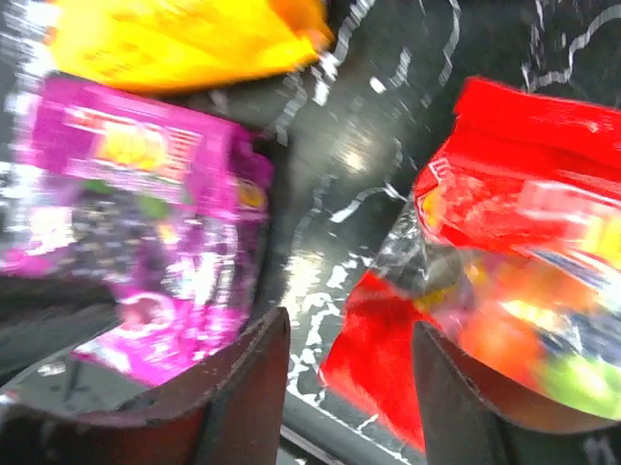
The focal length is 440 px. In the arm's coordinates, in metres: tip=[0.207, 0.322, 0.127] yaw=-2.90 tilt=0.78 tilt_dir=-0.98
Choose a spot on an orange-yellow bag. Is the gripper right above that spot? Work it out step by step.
Orange-yellow bag: pixel (131, 45)
Where the gripper would land: (400, 288)
Error right in the picture ≈ -0.122 m
Error up in the picture ≈ 0.119 m
Picture right, in the arm's axes = (cos(yaw), sin(yaw)) = (cos(-2.90), sin(-2.90)) = (-0.971, -0.239)
Picture up, in the arm's axes = (-sin(yaw), cos(yaw)) = (0.239, -0.971)
Move = error right · picture right + error up · picture up = -0.122 · (-0.971, -0.239) + 0.119 · (0.239, -0.971) = (0.147, -0.086) m
Goal = tip + move = (0.207, 0.322) + (0.147, -0.086) = (0.354, 0.236) m
Distance to move = √(0.147² + (-0.086)²) = 0.170 m
Lined up (within 0.02 m)? 0.170 ≥ 0.02, so no
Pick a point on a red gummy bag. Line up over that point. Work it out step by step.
Red gummy bag: pixel (547, 240)
Where the gripper would land: (400, 288)
Error right in the picture ≈ 0.065 m
Error up in the picture ≈ 0.028 m
Picture right, in the arm's axes = (cos(yaw), sin(yaw)) = (cos(-2.90), sin(-2.90)) = (-0.971, -0.239)
Picture up, in the arm's axes = (-sin(yaw), cos(yaw)) = (0.239, -0.971)
Move = error right · picture right + error up · picture up = 0.065 · (-0.971, -0.239) + 0.028 · (0.239, -0.971) = (-0.056, -0.043) m
Goal = tip + move = (0.207, 0.322) + (-0.056, -0.043) = (0.151, 0.279) m
Distance to move = √((-0.056)² + (-0.043)²) = 0.071 m
Lined up to begin with (within 0.02 m)? 0.071 ≥ 0.02, so no
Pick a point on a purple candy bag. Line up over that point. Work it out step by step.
Purple candy bag: pixel (144, 201)
Where the gripper would land: (400, 288)
Error right in the picture ≈ -0.140 m
Error up in the picture ≈ 0.046 m
Picture right, in the arm's axes = (cos(yaw), sin(yaw)) = (cos(-2.90), sin(-2.90)) = (-0.971, -0.239)
Picture up, in the arm's axes = (-sin(yaw), cos(yaw)) = (0.239, -0.971)
Move = error right · picture right + error up · picture up = -0.140 · (-0.971, -0.239) + 0.046 · (0.239, -0.971) = (0.147, -0.011) m
Goal = tip + move = (0.207, 0.322) + (0.147, -0.011) = (0.354, 0.311) m
Distance to move = √(0.147² + (-0.011)²) = 0.147 m
Lined up to begin with (within 0.02 m)? 0.147 ≥ 0.02, so no
